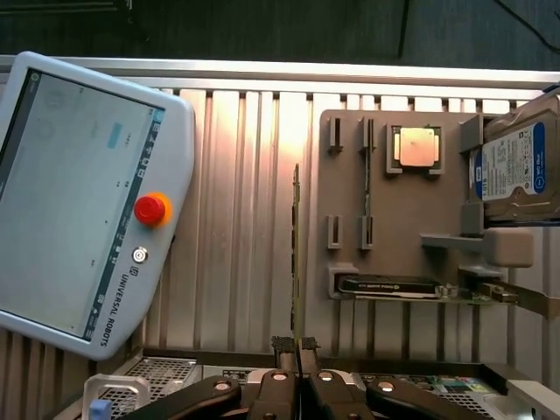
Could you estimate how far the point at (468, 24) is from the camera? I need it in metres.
Close to 1.264 metres.
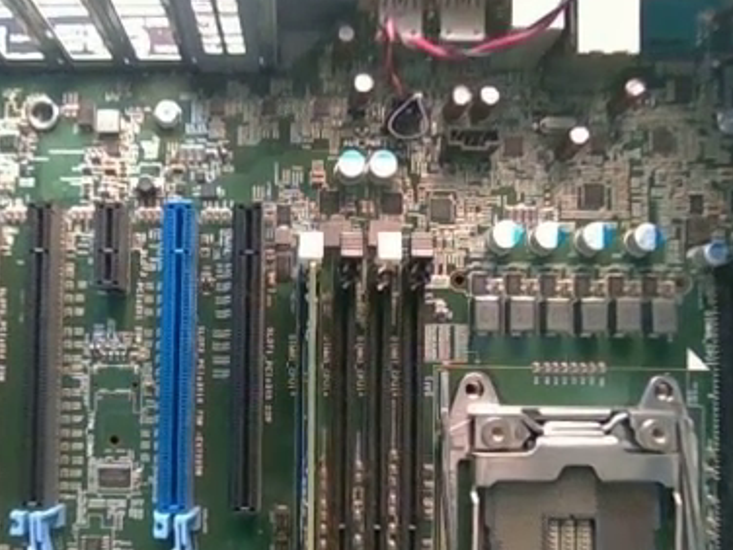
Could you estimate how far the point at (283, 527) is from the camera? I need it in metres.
Close to 0.220 metres.
